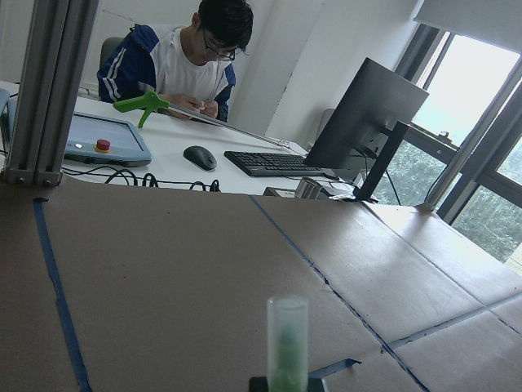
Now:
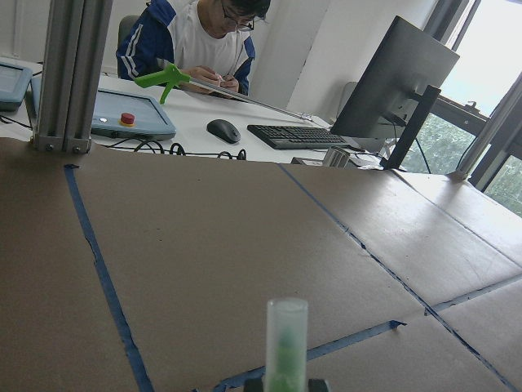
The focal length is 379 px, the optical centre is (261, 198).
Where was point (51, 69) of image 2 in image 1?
[25, 107]
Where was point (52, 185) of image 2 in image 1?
[19, 220]
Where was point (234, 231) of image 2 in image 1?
[200, 267]
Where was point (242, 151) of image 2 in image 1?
[215, 181]
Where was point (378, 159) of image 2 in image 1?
[352, 188]
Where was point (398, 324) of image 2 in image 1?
[353, 363]
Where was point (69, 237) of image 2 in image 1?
[33, 274]
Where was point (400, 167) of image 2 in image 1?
[372, 196]
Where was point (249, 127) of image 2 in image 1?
[226, 154]
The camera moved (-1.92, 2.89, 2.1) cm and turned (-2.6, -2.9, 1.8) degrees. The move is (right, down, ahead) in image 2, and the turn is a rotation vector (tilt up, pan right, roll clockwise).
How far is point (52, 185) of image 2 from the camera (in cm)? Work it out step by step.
Same point in image 1: (19, 220)
Lens distortion: small
Without the rotation = (19, 220) rotated by (2.6, 2.9, -1.8) degrees = (46, 209)
Parallax in y = 209 - 185 = 24 px
Pixels from centre = 209 - 198 = 11 px
Depth = (focal length · move down - pixels from centre · move ahead) / parallax = (379 · 2.89 - 11 · 2.1) / 24 = (1095.31 - 23.1) / 24 = 1072.21 / 24 = 44.7 cm
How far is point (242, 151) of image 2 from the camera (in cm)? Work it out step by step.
Same point in image 1: (215, 181)
Lens distortion: small
Without the rotation = (215, 181) rotated by (2.6, 2.9, -1.8) degrees = (233, 165)
Parallax in y = 165 - 151 = 14 px
Pixels from centre = 165 - 198 = -33 px
Depth = (focal length · move down - pixels from centre · move ahead) / parallax = (379 · 2.89 - (-33) · 2.1) / 14 = (1095.31 - (-69.3)) / 14 = 1164.61 / 14 = 83.2 cm
